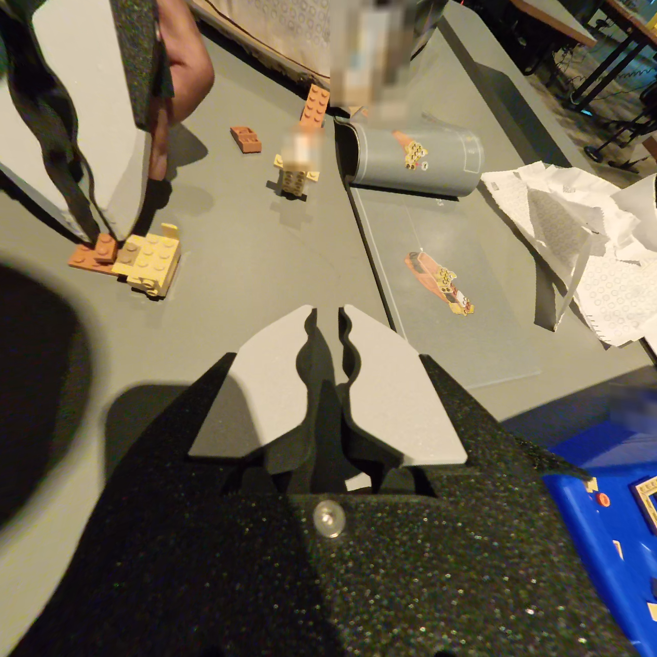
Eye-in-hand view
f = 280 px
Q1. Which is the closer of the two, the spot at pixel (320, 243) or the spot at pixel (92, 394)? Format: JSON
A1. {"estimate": "spot at pixel (92, 394)"}

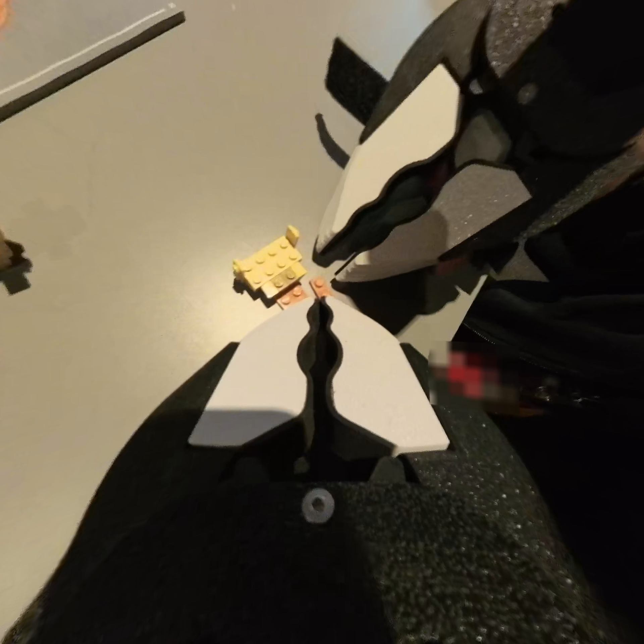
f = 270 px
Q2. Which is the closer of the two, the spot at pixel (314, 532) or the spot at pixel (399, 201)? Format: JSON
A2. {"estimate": "spot at pixel (314, 532)"}

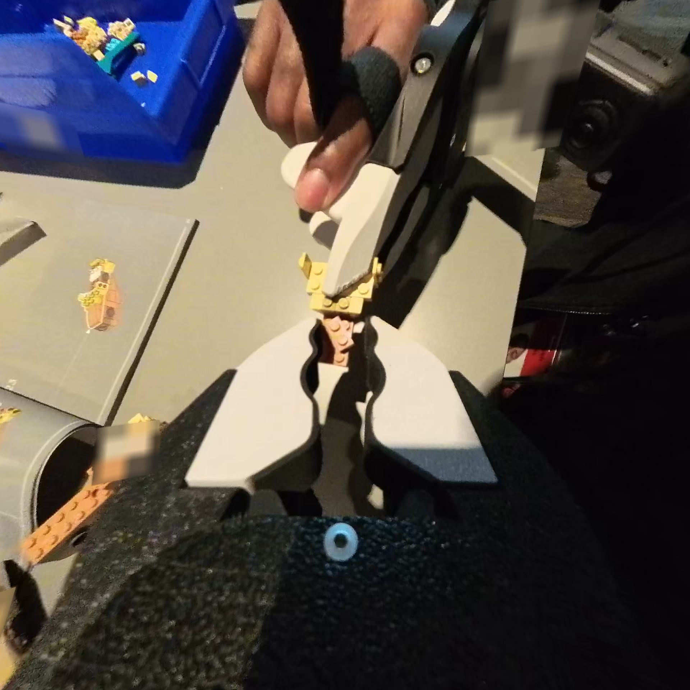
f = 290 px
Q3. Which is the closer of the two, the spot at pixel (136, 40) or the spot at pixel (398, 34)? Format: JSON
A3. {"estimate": "spot at pixel (398, 34)"}

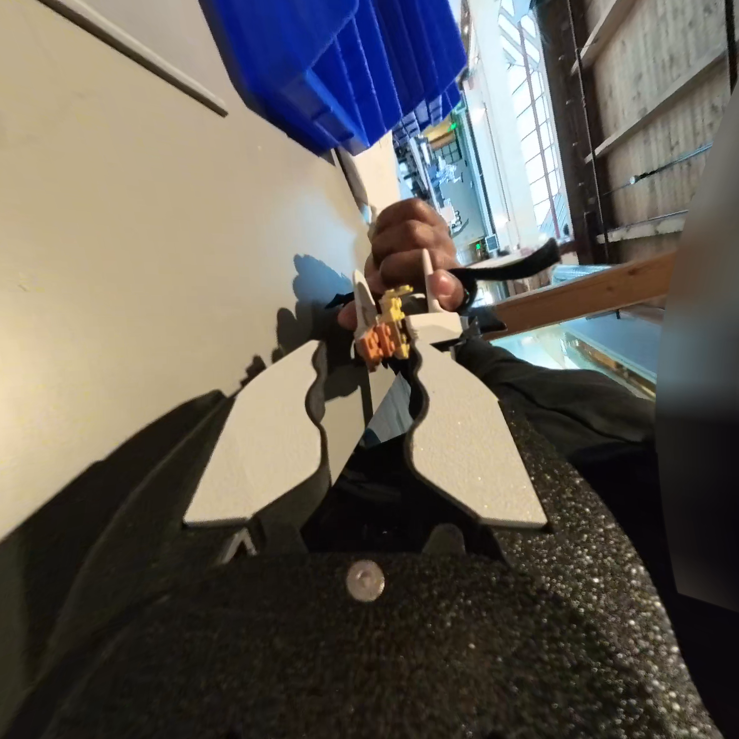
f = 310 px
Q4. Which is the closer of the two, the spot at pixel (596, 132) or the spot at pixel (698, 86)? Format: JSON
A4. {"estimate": "spot at pixel (698, 86)"}

